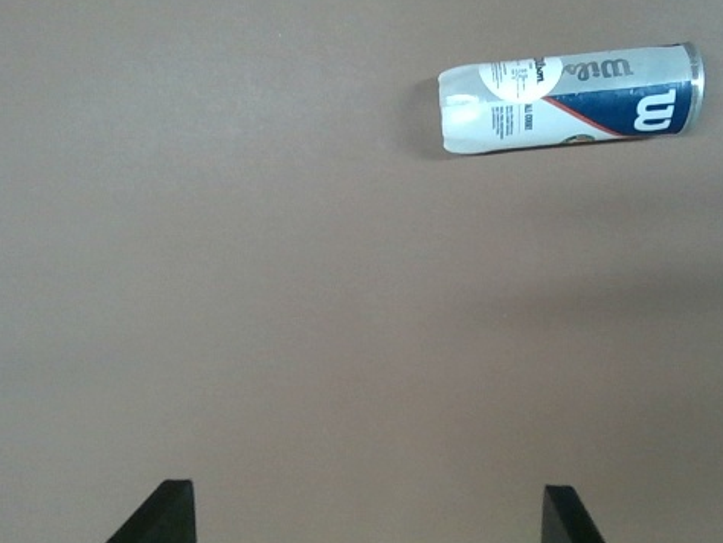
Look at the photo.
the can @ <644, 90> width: 7.1cm.
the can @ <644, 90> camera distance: 48.1cm.
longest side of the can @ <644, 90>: 21.5cm.
